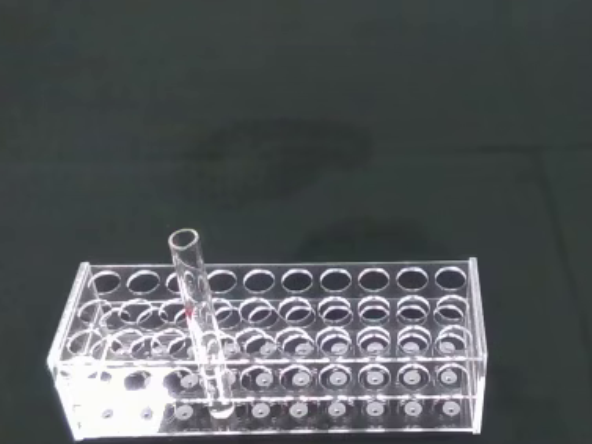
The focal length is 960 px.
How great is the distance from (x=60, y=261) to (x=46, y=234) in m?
0.033

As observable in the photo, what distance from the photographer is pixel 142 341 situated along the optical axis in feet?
2.011

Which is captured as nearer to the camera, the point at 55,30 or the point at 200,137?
the point at 200,137

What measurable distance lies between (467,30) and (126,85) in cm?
33.4

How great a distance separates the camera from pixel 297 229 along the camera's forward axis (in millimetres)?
739

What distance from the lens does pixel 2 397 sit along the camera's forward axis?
0.640m

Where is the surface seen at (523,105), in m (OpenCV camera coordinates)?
(0.203, -0.104, 0.842)

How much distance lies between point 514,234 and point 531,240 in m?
0.014

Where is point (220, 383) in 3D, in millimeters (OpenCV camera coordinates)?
(-44, 96, 580)

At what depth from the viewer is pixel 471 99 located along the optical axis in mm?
852

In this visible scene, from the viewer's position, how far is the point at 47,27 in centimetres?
98.5

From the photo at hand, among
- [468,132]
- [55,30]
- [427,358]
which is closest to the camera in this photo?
[427,358]

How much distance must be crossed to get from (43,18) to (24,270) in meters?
0.371

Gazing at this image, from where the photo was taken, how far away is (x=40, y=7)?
1016mm

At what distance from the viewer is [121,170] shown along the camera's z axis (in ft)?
2.645

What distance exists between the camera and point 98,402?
2.005 ft

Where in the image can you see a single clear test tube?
[197,323]

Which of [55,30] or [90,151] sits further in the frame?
[55,30]
